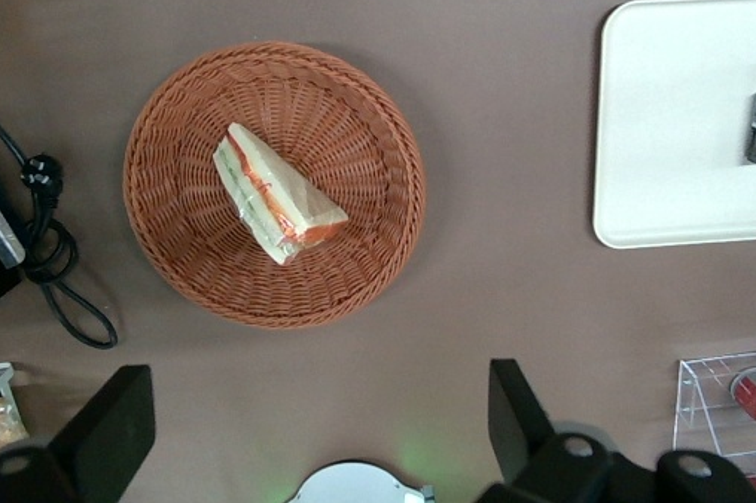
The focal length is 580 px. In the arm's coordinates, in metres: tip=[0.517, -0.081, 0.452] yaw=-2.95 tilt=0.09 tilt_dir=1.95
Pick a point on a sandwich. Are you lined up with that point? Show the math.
Sandwich: at (274, 194)
Where the gripper would land: (373, 123)
Error right in the image ~ -0.088 m
Error up in the image ~ -0.051 m
Image right, in the arm's axes = (cos(yaw), sin(yaw)) = (cos(-2.95), sin(-2.95)) = (-0.982, -0.190)
Image up, in the arm's axes = (-sin(yaw), cos(yaw)) = (0.190, -0.982)
Move = error right * image right + error up * image up = -0.088 * (-0.982, -0.190) + (-0.051) * (0.190, -0.982) = (0.077, 0.067) m
Target = tip + move = (0.517, -0.081) + (0.077, 0.067) = (0.594, -0.014) m
Distance to move = sqrt(0.077**2 + 0.067**2) = 0.102 m
Lined up (within 0.02 m)? 0.102 >= 0.02, so no
